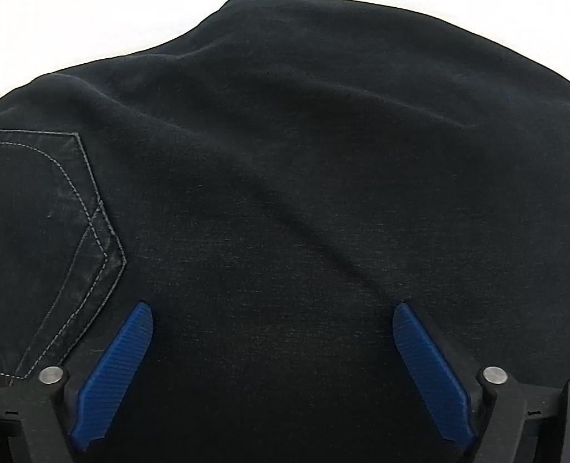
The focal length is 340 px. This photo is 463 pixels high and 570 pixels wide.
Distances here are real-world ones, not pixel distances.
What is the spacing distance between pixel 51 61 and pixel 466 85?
1.196 feet

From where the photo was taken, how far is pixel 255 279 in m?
0.129

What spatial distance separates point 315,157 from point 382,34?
0.091m

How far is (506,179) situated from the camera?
0.134 meters

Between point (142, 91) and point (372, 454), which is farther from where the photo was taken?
point (142, 91)

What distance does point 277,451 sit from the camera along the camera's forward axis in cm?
10.9

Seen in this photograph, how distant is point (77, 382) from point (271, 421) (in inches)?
2.83

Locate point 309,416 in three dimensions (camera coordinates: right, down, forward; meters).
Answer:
(0.009, 0.068, 0.113)

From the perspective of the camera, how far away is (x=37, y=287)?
0.441 ft

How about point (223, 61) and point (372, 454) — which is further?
point (223, 61)

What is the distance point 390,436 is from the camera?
4.22 inches

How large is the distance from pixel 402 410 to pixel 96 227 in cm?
14.9

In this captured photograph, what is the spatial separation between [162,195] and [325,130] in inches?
3.02

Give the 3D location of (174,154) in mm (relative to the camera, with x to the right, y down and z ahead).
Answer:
(-49, -34, 144)

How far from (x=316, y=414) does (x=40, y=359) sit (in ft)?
0.417

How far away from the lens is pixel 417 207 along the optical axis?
13.3 centimetres

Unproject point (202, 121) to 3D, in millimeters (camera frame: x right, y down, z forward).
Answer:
(-38, -51, 150)

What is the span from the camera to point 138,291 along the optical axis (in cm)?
13.0

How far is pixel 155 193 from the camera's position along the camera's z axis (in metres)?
0.143

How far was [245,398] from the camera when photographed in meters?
0.116
